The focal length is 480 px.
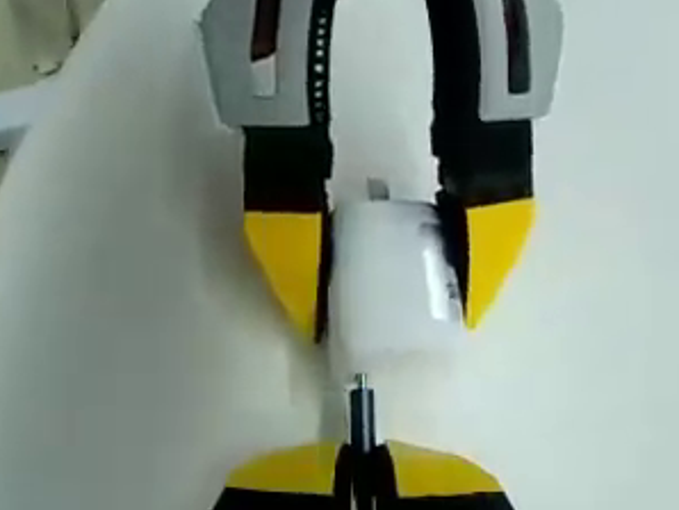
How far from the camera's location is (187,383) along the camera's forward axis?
14.2 cm

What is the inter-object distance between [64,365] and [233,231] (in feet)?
0.26

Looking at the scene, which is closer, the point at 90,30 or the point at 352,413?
the point at 352,413

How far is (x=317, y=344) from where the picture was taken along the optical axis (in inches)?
5.95

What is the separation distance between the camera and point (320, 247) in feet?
0.41

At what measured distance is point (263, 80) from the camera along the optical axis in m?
0.11

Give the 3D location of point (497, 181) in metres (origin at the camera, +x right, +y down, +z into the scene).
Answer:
(0.042, -0.020, 0.122)

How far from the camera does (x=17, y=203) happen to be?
0.564ft

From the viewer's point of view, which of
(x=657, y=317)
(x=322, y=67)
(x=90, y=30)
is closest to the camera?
(x=322, y=67)

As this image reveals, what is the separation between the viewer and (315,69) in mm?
109

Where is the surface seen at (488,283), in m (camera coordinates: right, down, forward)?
(0.043, 0.008, 0.134)

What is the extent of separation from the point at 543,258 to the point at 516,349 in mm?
41

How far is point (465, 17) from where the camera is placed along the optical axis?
10.7 centimetres

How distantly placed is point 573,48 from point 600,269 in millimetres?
161

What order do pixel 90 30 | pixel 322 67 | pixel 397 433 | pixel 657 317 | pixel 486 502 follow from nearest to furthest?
pixel 486 502
pixel 322 67
pixel 397 433
pixel 657 317
pixel 90 30

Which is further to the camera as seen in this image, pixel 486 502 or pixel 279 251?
pixel 279 251

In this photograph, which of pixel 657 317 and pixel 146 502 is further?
pixel 657 317

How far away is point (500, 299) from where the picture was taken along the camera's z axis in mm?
163

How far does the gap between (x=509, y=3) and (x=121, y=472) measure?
170 mm

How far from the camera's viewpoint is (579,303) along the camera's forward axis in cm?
16.4

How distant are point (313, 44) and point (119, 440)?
0.415 feet

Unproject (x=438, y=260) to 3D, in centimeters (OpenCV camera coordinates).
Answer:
(2.7, 0.2, 13.2)

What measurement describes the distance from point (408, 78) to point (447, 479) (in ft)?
0.61
